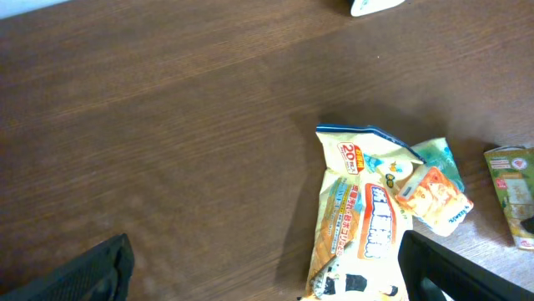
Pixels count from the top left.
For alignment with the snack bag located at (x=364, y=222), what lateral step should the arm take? 4.1 inches right
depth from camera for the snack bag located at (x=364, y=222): 11.5 inches
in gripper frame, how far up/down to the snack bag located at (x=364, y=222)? 5.0 inches down
